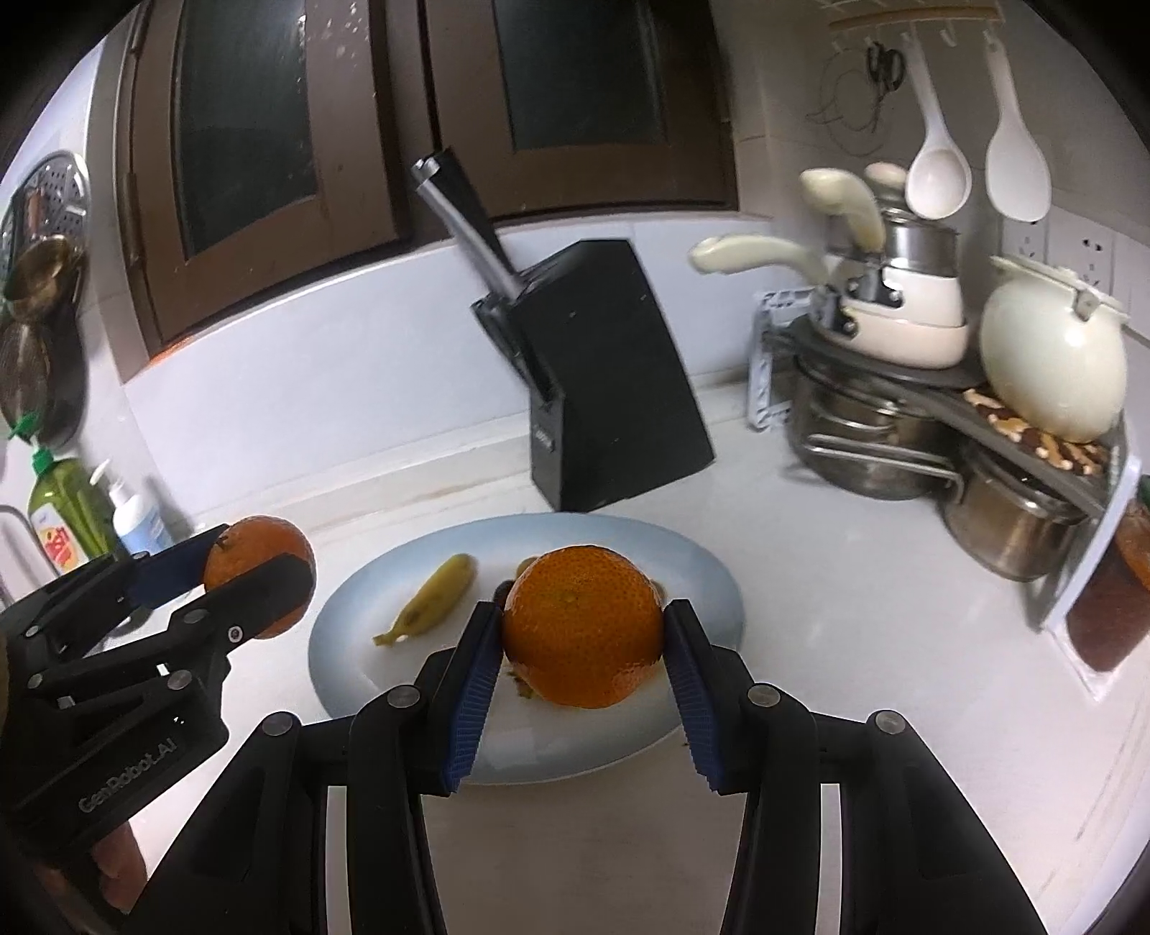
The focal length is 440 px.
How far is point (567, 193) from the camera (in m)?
0.402
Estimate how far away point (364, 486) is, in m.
0.428
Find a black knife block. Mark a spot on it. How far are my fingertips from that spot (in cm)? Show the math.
Where the fingertips would meet: at (585, 616), depth ≈ 12.9 cm
Black knife block: at (617, 423), depth ≈ 36.6 cm
Forward = object depth − fingertip depth = 36.6 − 12.9 = 23.7 cm
Right of the fingertips ≈ 2.8 cm
Down from the fingertips ≈ -9.5 cm
Distance = √(forward² + right² + down²) = √(23.7² + 2.8² + (-9.5)²) = 25.7 cm
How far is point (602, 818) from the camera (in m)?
0.188
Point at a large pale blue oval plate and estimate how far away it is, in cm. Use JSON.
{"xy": [532, 738], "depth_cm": 22.9}
